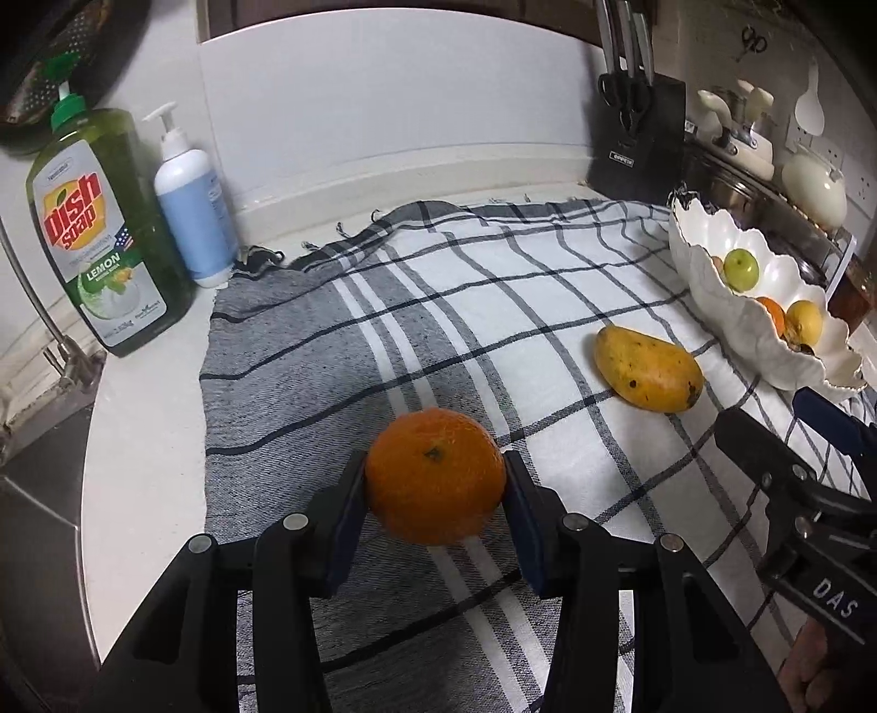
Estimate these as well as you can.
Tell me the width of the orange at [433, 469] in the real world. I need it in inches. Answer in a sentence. Side to side, the width of the orange at [433, 469] is about 1.7 in.
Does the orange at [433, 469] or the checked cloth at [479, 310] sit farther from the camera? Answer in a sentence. When the orange at [433, 469] and the checked cloth at [479, 310] are compared by camera distance, the farther is the checked cloth.
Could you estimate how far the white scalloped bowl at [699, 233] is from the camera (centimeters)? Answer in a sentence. The estimated depth of the white scalloped bowl at [699, 233] from the camera is 27.5 cm.
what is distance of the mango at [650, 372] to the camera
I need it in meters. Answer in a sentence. The estimated depth of the mango at [650, 372] from the camera is 0.161 m.
